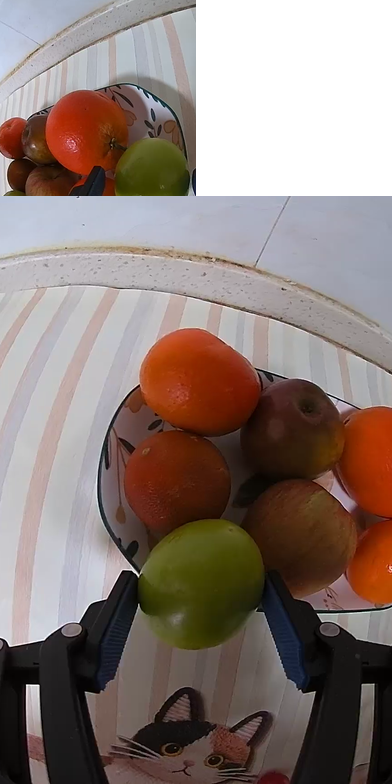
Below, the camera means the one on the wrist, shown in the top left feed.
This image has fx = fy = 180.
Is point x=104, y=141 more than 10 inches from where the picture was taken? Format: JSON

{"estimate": false}

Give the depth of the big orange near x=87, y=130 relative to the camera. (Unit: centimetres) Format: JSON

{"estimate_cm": 13.4}

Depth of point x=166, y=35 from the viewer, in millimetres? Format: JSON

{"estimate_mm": 205}

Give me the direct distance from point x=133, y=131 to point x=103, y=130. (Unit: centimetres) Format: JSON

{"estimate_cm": 5.7}

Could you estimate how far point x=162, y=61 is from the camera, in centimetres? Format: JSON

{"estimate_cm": 19.7}

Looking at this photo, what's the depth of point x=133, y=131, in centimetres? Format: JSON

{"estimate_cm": 18.2}

